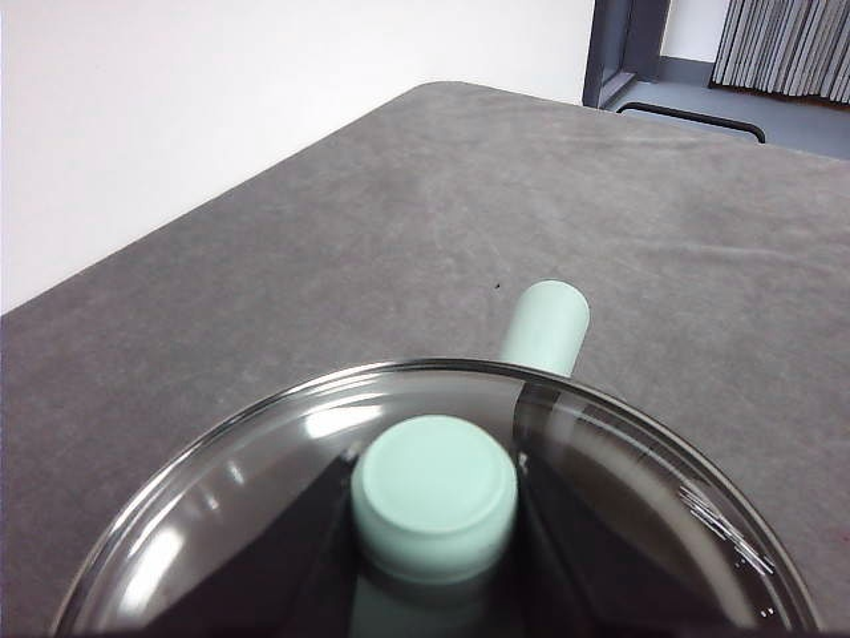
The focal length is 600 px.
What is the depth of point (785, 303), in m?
0.442
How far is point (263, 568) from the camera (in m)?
0.079
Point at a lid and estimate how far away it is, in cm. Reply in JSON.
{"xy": [662, 499], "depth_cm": 16.1}
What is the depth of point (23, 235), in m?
0.434
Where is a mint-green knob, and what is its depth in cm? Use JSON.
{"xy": [434, 481], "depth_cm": 10.7}
